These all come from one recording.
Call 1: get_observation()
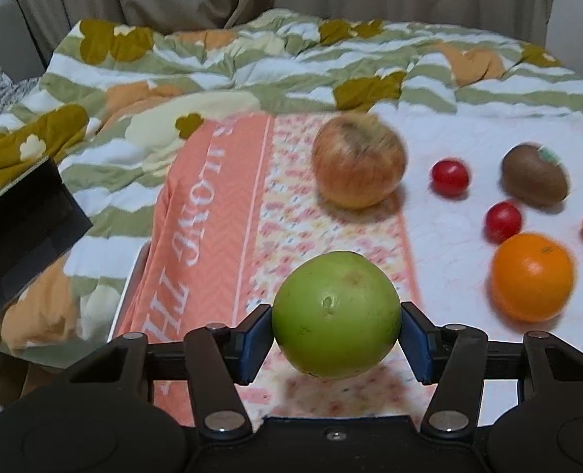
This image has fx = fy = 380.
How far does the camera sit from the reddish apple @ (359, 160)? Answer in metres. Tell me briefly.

0.248 meters.

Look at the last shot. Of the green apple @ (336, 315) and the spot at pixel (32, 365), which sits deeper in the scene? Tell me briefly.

I think the spot at pixel (32, 365).

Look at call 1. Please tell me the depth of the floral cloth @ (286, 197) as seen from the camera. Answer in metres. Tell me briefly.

That's 0.308 meters.

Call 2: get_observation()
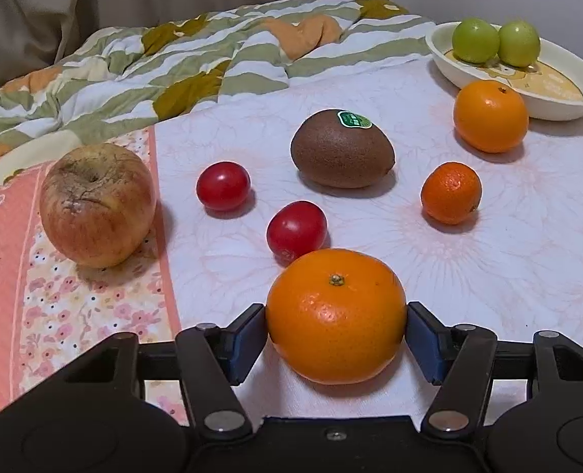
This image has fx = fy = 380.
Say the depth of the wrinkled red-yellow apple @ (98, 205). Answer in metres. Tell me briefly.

The wrinkled red-yellow apple @ (98, 205) sits about 0.177 meters away.

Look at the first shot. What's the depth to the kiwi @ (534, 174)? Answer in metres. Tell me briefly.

Its depth is about 0.256 meters.

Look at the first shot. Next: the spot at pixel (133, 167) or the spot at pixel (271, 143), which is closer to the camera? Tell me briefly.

That's the spot at pixel (271, 143).

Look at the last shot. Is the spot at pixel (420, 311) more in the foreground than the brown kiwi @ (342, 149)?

Yes.

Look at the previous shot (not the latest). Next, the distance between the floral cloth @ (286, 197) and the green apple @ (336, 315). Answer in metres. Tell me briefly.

roughly 0.192 meters

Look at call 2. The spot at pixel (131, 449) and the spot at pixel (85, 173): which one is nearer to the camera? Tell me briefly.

The spot at pixel (131, 449), it seems.

